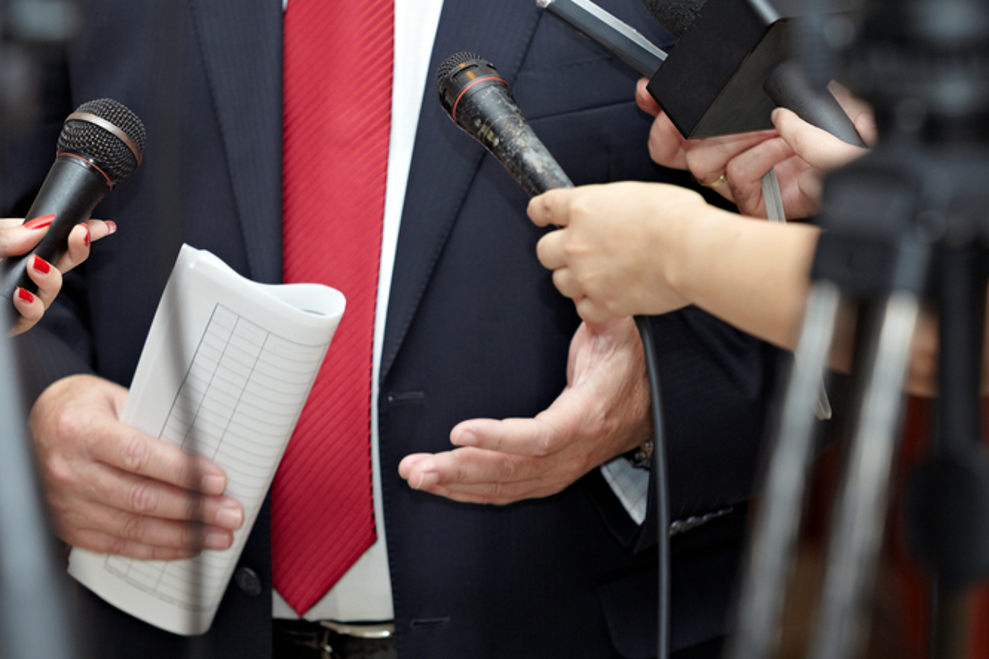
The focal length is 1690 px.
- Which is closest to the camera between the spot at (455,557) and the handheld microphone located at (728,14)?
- the handheld microphone located at (728,14)
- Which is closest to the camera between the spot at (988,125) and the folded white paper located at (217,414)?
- the spot at (988,125)
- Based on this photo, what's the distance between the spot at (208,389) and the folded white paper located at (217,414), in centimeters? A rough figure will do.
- 2 centimeters
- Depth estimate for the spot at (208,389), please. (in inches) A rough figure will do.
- 47 inches
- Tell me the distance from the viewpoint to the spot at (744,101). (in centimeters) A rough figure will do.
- 114 centimeters
